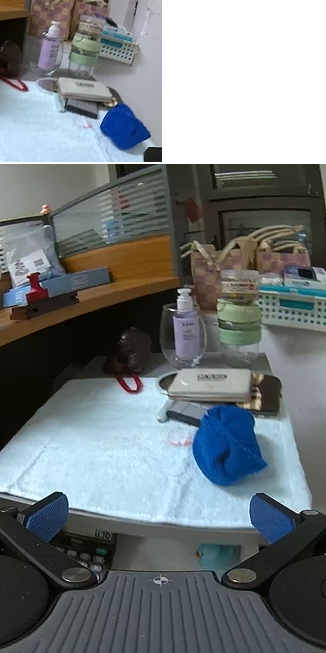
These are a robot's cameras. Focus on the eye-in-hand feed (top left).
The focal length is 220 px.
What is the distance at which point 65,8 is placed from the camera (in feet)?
2.868

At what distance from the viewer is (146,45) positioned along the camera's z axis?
2.601ft

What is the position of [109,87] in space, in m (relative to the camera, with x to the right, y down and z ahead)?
(0.074, 0.016, 0.567)

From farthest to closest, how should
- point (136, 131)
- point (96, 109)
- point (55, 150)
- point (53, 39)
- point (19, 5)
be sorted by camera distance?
point (19, 5)
point (53, 39)
point (96, 109)
point (136, 131)
point (55, 150)

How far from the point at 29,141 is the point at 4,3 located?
61.5 centimetres

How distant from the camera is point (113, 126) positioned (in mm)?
359

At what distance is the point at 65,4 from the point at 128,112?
2.073 ft

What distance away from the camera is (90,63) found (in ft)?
2.004

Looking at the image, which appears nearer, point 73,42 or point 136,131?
point 136,131

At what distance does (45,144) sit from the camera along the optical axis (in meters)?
0.323

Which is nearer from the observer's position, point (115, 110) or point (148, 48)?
point (115, 110)

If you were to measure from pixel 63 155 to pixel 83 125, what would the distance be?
0.346ft

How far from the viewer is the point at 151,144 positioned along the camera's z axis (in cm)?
41.4

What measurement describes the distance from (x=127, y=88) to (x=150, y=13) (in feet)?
1.003

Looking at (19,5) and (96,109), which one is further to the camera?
(19,5)

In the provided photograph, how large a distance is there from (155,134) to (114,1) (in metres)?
1.051

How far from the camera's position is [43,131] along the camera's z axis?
35.1 centimetres

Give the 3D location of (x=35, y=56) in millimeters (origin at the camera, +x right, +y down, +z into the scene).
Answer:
(-121, -69, 583)

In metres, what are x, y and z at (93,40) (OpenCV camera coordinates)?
(0.037, -0.111, 0.597)

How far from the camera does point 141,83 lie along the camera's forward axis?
2.740 ft

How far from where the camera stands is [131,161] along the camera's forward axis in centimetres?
34.1

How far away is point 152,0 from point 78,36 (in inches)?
14.17

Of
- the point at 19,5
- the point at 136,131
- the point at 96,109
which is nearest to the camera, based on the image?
the point at 136,131
